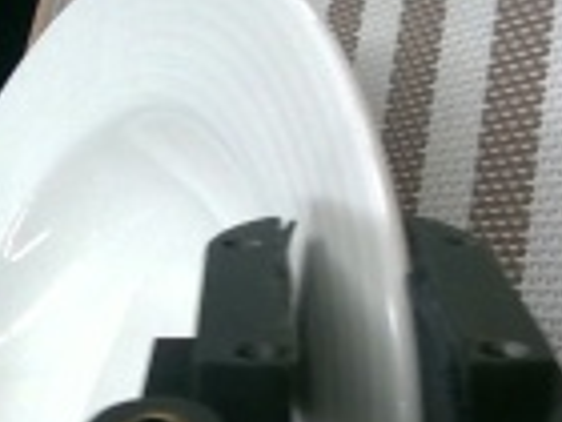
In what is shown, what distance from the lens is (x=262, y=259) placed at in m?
0.095

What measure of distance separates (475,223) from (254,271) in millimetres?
51

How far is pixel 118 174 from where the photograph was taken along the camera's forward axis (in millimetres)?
194

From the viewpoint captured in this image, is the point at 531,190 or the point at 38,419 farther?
the point at 38,419

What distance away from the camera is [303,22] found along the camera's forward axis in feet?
0.357

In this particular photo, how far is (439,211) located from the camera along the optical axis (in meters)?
0.139

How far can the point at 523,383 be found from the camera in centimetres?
7.3

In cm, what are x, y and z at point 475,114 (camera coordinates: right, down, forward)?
(3.0, -1.5, 13.8)

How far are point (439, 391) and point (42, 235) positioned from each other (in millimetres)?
157

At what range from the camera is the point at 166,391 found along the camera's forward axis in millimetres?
84

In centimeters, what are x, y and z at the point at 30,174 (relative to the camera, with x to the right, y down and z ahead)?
(-6.2, -0.9, 21.5)

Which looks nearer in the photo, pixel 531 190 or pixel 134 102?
pixel 531 190

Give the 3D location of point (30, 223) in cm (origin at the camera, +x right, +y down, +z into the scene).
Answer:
(-6.3, 0.3, 21.7)

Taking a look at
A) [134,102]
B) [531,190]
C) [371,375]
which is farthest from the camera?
[134,102]

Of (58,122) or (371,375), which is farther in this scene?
(58,122)

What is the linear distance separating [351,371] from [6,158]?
15.7 cm

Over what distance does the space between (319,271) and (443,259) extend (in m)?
0.015

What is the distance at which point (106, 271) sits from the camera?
205mm

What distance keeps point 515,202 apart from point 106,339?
11.3cm

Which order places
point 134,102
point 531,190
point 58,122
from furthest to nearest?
point 58,122 > point 134,102 > point 531,190

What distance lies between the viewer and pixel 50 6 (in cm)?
33.8

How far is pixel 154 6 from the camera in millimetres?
172
